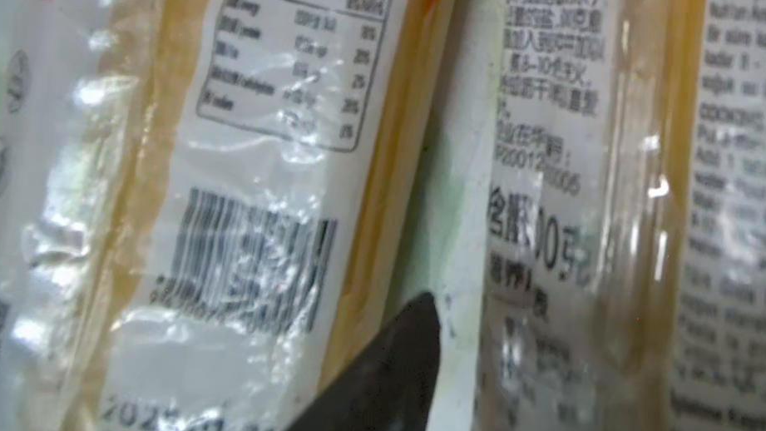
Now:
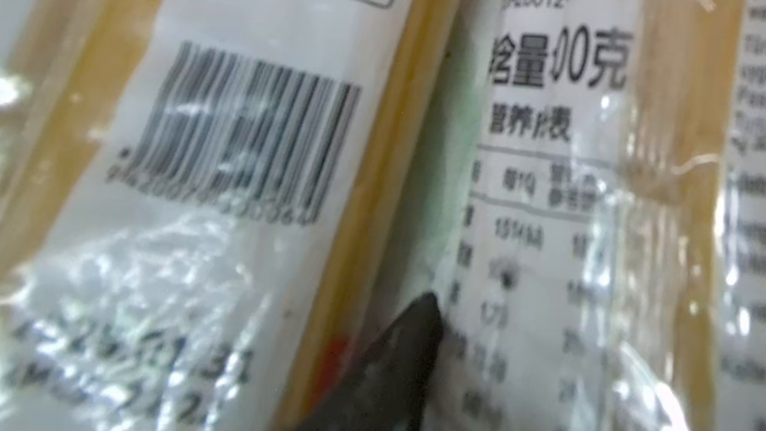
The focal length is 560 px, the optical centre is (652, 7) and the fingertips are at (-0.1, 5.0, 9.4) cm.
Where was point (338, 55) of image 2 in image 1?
[315, 196]
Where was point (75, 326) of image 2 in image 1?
[143, 412]
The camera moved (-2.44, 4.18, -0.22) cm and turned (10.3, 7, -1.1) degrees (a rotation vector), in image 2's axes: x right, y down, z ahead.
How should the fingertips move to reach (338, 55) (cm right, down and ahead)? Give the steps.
Same point in image 1: (315, 196)
Lens distortion: small
Without the rotation = (315, 196) rotated by (-10.3, -7, 1.1) degrees = (172, 333)
Parallax in y = 333 - 55 = 278 px
Pixels from centre = 333 - 7 = 326 px
Depth = (focal length * move down - pixels from centre * move ahead) / parallax = (560 * 4.18 - 326 * (-0.22)) / 278 = (2340.8 - (-71.72)) / 278 = 2412.52 / 278 = 8.7 cm
Right of the camera = (x - centre x) * depth / focal length = (338 - 652) * 8.7 / 560 = -4.9 cm
Down from the camera = (y - centre y) * depth / focal length = (55 - 7) * 8.7 / 560 = 0.7 cm
From the fingertips = (right, down, depth) - fingertips = (-4.9, 0.7, 8.7) - (-0.1, 5.0, 9.4) = (-4.8, -4.3, -0.7) cm
If I closed now, would that point be between the fingertips? no
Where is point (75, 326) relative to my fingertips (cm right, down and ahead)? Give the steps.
Same point in image 1: (143, 412)
Lens distortion: small
Without the rotation = (143, 412) rotated by (-10.3, -7, 1.1) degrees = (-130, 661)
Parallax in y = 661 - 326 = 335 px
Pixels from centre = 661 - 7 = 654 px
Depth = (focal length * move down - pixels from centre * move ahead) / parallax = (560 * 4.18 - 654 * (-0.22)) / 335 = (2340.8 - (-143.88)) / 335 = 2484.68 / 335 = 7.4 cm
Right of the camera: about -7.7 cm
Down from the camera: about 3.9 cm
From the fingertips = (right, down, depth) - fingertips = (-7.7, 3.9, 7.4) - (-0.1, 5.0, 9.4) = (-7.6, -1.1, -2.0) cm
If I closed now, would that point be between the fingertips? no
